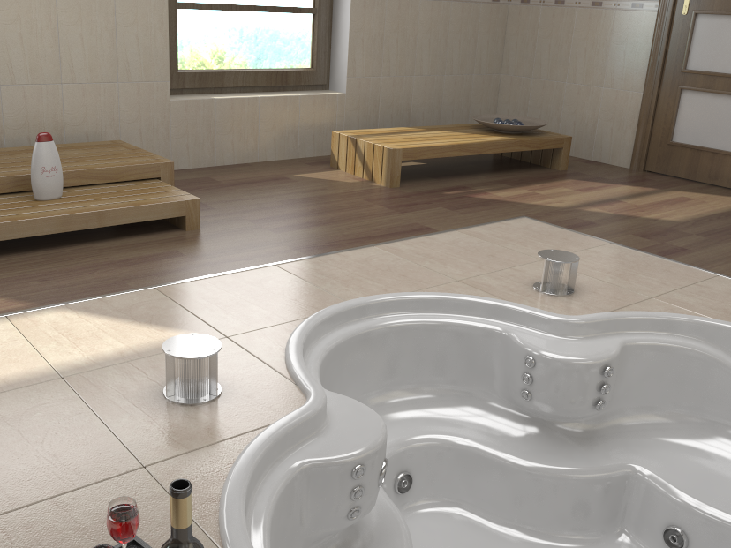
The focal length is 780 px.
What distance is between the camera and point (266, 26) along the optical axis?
4826 millimetres

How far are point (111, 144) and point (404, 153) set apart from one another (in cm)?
157

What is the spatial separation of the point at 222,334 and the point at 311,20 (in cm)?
321

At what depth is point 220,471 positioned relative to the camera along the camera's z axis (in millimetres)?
1683

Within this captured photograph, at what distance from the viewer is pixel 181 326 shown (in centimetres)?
240

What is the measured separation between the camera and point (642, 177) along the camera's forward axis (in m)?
5.08

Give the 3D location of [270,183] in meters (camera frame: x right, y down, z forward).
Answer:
(-0.52, -0.50, 4.30)

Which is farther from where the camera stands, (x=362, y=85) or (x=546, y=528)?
(x=362, y=85)

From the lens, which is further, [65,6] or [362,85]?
[362,85]

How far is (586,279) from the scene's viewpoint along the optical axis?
10.1 feet

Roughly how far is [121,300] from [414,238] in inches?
54.5

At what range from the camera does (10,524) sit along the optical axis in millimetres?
1468

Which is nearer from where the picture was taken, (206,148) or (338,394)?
(338,394)

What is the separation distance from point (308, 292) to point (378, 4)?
9.78ft

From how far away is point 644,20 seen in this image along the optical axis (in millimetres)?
5100

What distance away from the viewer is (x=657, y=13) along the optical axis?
16.4 feet

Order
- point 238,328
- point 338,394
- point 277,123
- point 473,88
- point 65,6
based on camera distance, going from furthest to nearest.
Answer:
1. point 473,88
2. point 277,123
3. point 65,6
4. point 238,328
5. point 338,394

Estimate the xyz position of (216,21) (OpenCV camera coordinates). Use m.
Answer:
(-0.88, -1.49, 4.60)

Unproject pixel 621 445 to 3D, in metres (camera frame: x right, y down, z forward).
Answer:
(0.86, 0.58, 2.67)

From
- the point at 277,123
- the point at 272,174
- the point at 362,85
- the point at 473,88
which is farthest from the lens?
the point at 473,88

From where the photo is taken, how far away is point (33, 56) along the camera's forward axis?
3.81 metres

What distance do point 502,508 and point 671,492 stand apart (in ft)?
1.71

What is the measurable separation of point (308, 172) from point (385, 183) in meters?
0.52
